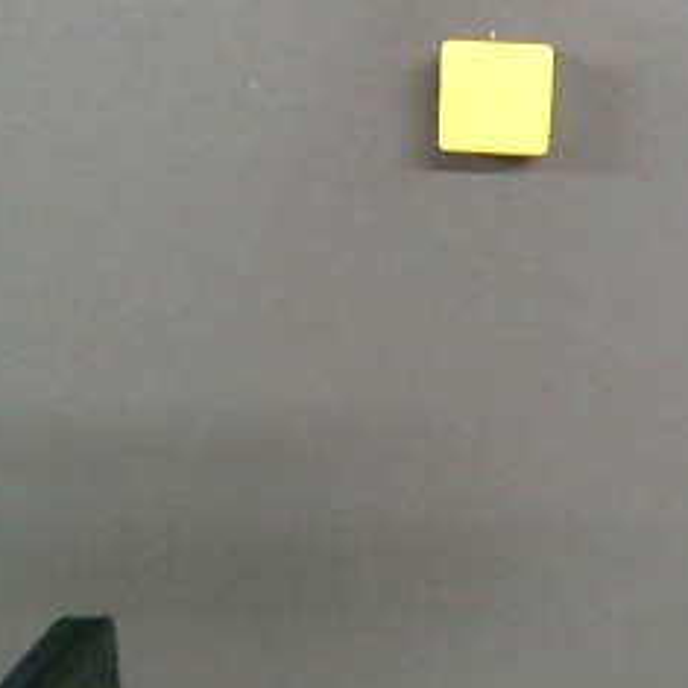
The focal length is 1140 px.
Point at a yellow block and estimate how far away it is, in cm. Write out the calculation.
Position in the image: (499, 83)
Edge pixels: (441, 95), (552, 100)
Apparent span = √((552 - 441)² + (100 - 95)²) = 111 px
Real span ≈ 5.0 cm
Depth = focal length × real span / apparent span = 1140 × 5.0 / 111 = 51.4 cm
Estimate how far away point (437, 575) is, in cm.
59.4
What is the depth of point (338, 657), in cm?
60.3
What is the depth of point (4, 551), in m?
0.602
